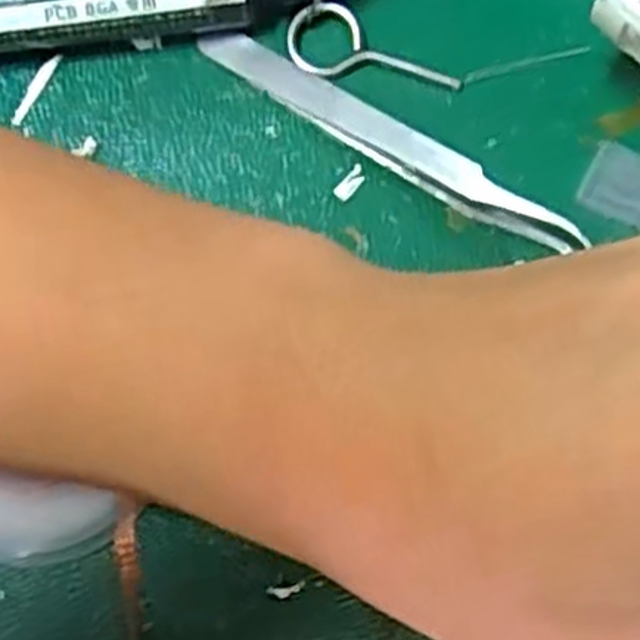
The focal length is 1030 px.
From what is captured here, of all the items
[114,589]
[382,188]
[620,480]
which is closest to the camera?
[620,480]

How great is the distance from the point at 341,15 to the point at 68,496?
131 mm

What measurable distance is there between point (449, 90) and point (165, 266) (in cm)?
10.7

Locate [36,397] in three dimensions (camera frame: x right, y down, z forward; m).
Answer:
(-0.045, 0.012, 0.168)

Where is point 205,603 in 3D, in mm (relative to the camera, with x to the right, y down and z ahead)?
(-24, 60, 219)

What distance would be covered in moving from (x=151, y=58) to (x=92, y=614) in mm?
131

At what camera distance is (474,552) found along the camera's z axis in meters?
0.156

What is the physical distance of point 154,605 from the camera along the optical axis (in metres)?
0.218

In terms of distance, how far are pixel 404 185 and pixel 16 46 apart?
0.317 ft

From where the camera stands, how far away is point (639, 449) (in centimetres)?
13.6

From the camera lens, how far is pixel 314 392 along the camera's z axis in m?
0.166

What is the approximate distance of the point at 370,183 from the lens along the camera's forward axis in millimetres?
246

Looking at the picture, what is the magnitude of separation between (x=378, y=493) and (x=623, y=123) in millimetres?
138

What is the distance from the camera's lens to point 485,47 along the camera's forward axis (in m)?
0.257

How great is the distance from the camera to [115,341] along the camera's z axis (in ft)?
0.562

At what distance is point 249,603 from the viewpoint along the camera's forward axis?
220mm

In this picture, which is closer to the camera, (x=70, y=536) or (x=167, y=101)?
(x=70, y=536)

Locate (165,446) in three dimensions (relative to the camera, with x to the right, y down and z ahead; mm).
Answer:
(-25, 20, 169)

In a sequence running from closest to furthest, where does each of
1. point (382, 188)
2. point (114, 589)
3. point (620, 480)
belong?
1. point (620, 480)
2. point (114, 589)
3. point (382, 188)

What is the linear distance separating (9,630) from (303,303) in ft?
0.328

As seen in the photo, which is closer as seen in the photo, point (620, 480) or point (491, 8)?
point (620, 480)

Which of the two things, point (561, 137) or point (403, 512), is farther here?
point (561, 137)

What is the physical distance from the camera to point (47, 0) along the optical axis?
0.776 ft
